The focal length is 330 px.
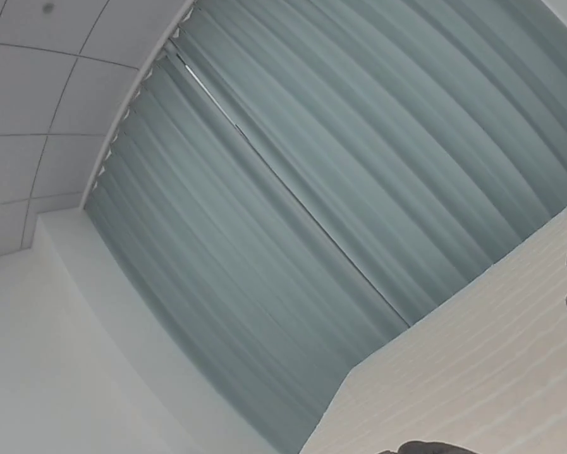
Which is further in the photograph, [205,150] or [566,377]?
[205,150]

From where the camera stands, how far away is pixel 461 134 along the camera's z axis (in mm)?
1452

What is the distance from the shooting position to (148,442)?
2.23 m

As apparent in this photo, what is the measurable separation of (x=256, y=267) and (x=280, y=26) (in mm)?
1463

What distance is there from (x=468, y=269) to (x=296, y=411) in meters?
1.60

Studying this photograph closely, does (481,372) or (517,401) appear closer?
(517,401)

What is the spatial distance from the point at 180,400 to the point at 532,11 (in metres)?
3.31

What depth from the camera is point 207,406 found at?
2391 mm

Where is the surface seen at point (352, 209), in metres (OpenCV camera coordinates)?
(0.368, -0.099, 1.779)

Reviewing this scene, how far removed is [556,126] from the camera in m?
1.21

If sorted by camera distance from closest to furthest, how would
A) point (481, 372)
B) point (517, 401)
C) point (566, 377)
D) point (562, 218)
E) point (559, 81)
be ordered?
point (566, 377) → point (517, 401) → point (481, 372) → point (562, 218) → point (559, 81)

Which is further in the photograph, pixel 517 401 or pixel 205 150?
pixel 205 150

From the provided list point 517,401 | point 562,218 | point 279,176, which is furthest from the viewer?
point 279,176

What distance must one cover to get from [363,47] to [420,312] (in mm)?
1481

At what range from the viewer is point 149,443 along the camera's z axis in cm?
223.2

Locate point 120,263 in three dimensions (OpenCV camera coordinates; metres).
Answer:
(-1.437, 0.270, 2.879)

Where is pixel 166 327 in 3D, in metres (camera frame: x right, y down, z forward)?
(-0.994, 0.780, 2.685)

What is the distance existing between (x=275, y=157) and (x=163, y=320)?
164.9 centimetres

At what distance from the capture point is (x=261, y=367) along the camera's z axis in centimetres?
226.0

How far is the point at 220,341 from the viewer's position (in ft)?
7.89

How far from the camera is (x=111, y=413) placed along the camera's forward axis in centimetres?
226.3

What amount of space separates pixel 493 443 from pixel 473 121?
150.8 centimetres

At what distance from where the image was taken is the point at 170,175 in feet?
7.96
